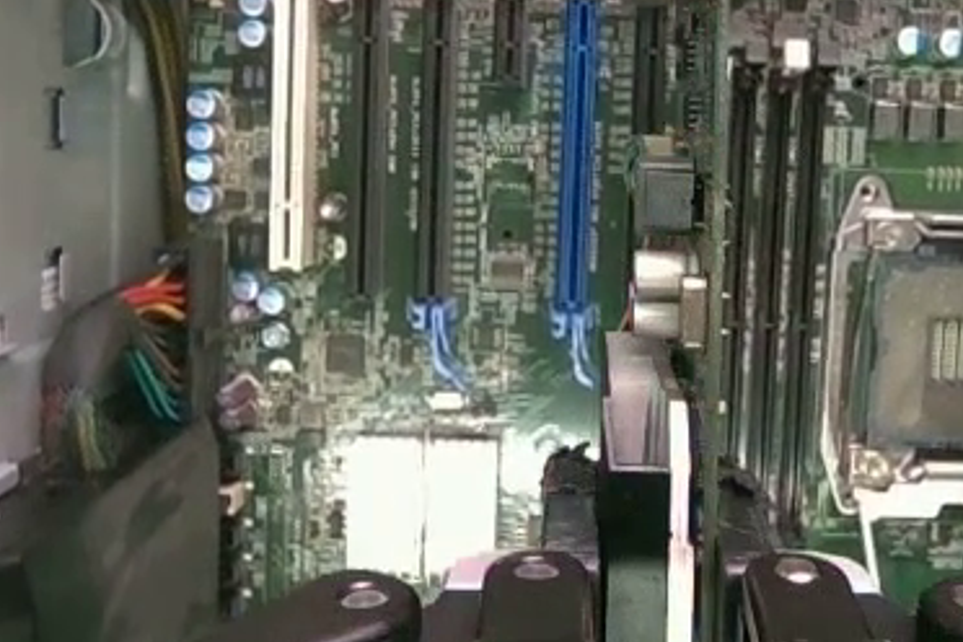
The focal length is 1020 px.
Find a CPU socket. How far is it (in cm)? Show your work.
Location: (953, 348)
Opposite edges: (951, 210), (951, 477)
Apparent span = 477 - 210 = 267 px
Real span ~ 8.0 cm
Distance from the camera = focal length * real span / apparent span = 1020 * 8.0 / 267 = 30.6 cm
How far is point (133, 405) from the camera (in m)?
0.270
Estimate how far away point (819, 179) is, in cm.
29.8
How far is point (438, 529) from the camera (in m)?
0.304
